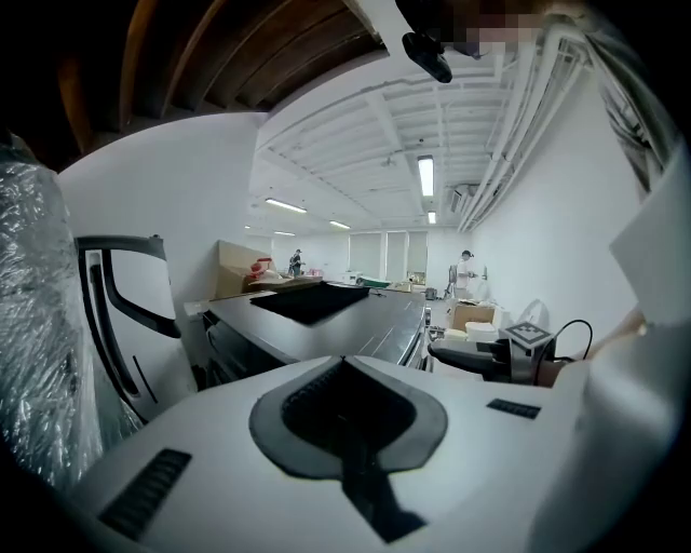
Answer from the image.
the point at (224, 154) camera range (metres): 0.97
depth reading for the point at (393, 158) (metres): 1.81
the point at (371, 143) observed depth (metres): 1.83
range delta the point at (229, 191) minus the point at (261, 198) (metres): -2.38
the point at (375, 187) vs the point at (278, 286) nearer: point at (278, 286)
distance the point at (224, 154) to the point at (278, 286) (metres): 1.34
